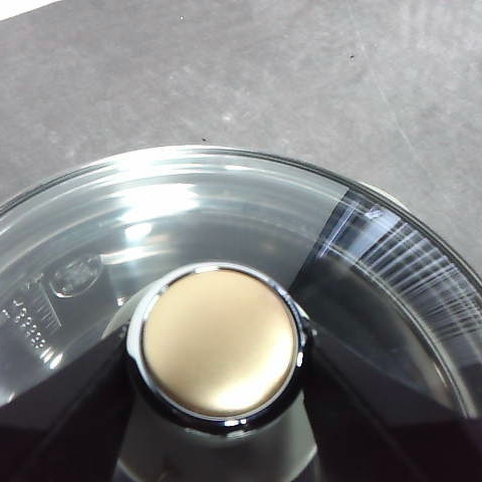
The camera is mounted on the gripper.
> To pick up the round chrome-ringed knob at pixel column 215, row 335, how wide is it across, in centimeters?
Something like 4.0 centimeters.
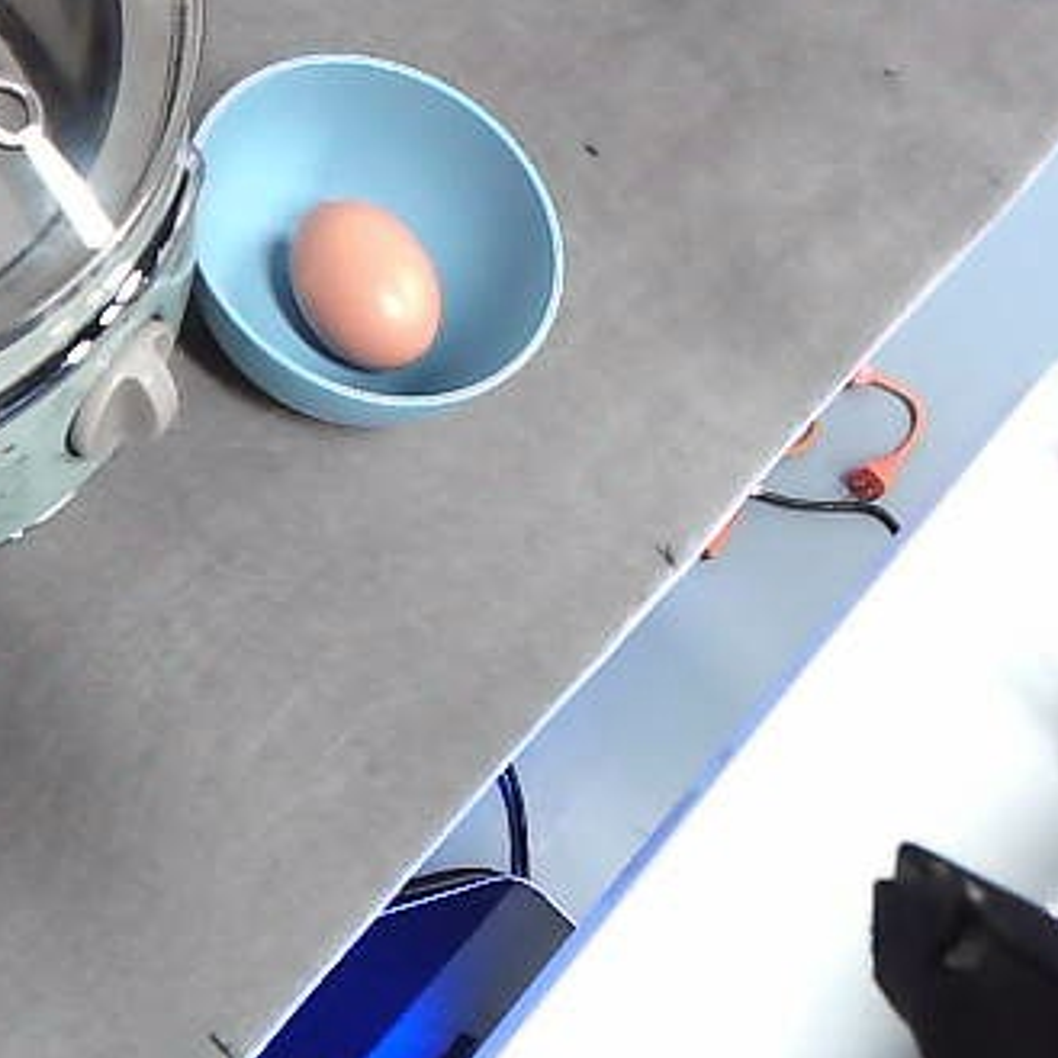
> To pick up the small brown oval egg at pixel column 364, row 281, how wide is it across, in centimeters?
Something like 4.7 centimeters.
